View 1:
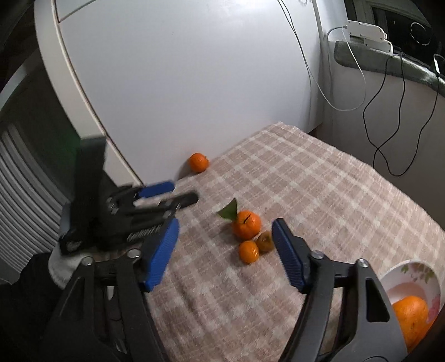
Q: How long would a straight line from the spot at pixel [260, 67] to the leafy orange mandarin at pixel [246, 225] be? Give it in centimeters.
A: 32.8 cm
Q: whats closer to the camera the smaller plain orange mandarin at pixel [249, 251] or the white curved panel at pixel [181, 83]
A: the smaller plain orange mandarin
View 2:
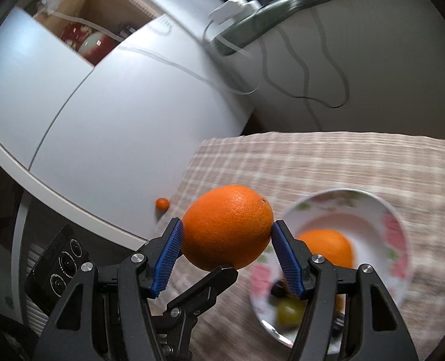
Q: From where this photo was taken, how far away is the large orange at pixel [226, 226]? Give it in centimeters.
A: 11.0 cm
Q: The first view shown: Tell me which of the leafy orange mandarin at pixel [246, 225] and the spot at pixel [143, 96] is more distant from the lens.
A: the spot at pixel [143, 96]
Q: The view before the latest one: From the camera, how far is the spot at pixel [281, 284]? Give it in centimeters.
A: 16.0 cm
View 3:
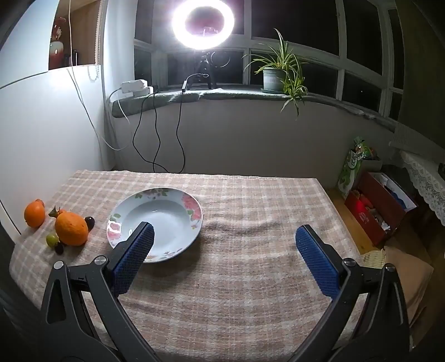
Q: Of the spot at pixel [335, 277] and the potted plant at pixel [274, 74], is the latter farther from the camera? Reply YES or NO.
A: YES
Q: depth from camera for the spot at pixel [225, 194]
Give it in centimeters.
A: 38.8 cm
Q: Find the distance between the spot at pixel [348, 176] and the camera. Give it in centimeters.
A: 70.2 cm
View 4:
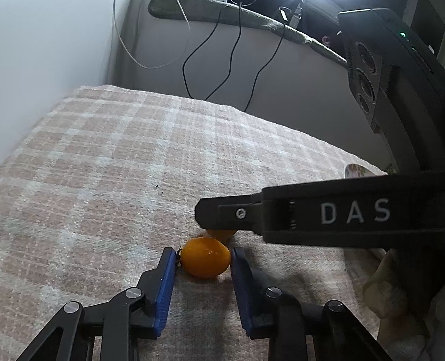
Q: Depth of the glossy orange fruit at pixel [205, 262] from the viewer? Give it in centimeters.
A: 10.8 cm
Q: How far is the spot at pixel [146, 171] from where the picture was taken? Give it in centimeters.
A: 16.5 cm
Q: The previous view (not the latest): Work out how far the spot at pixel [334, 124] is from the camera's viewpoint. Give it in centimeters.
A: 63.6 cm
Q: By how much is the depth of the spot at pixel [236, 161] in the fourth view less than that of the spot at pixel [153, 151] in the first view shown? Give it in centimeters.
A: 8.1 cm
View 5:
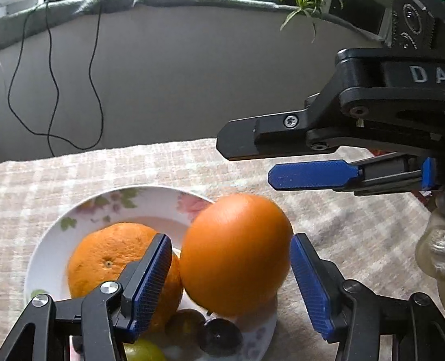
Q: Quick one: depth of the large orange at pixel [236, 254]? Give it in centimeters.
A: 12.1 cm
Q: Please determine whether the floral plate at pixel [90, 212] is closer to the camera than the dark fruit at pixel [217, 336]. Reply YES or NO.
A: NO
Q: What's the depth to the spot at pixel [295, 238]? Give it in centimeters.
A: 11.0 cm
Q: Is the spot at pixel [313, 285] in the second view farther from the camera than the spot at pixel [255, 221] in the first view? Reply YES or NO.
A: NO
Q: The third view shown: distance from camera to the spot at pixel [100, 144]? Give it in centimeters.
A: 63.1 cm
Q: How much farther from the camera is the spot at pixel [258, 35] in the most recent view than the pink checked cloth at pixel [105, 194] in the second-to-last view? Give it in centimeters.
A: 39.1 cm
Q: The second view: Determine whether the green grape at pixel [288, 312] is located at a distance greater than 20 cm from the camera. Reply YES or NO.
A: NO
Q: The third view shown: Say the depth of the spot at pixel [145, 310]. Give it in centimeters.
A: 15.8 cm
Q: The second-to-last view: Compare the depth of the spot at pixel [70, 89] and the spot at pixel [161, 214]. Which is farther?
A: the spot at pixel [70, 89]
